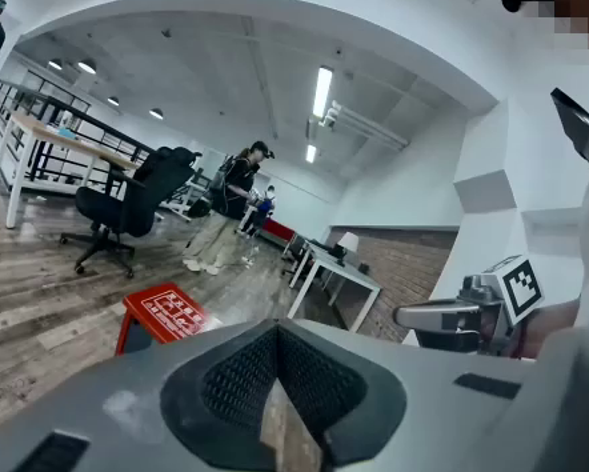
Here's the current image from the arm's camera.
the depth at the spot at (101, 187) in metres? Tell me briefly.
Approximately 2.14m.
How far is the red box at pixel (167, 314) away from the spot at (417, 114) in metres? Answer in a sentence.
It comes to 3.54m.
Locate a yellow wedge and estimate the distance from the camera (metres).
I don't see any yellow wedge in this image.
